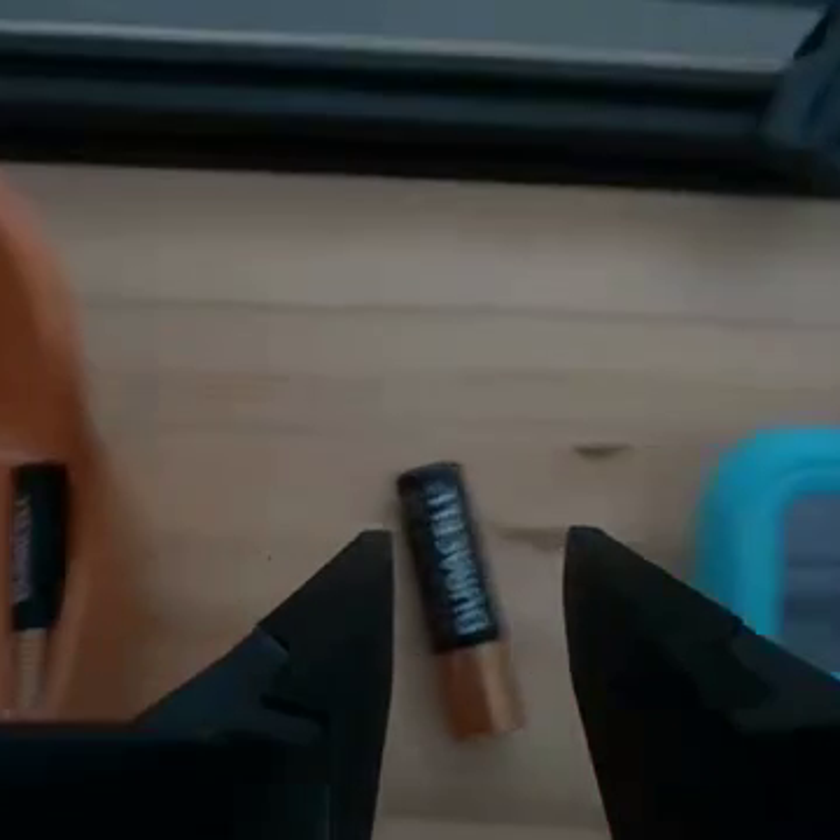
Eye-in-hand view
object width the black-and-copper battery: 1.2 cm
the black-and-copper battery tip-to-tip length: 4.9 cm
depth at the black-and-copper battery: 13.7 cm
